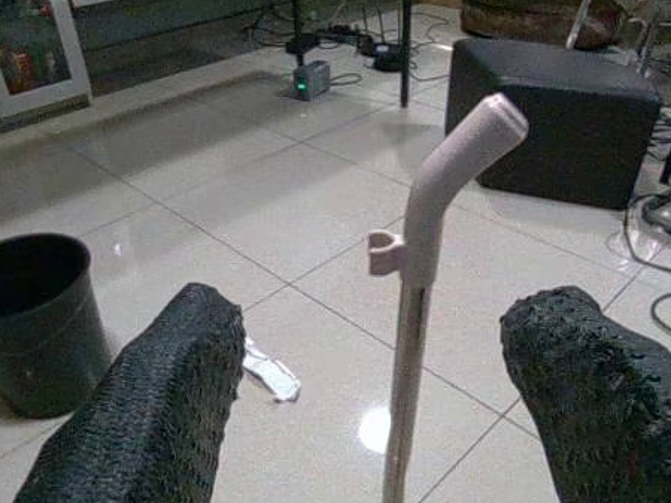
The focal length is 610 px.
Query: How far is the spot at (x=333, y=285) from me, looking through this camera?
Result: Close to 130.2cm.
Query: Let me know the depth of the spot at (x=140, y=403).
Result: About 6.5cm from the camera.
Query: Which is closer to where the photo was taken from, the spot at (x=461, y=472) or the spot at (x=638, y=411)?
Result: the spot at (x=638, y=411)
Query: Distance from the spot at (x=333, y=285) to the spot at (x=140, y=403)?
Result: My estimate is 123.9cm.
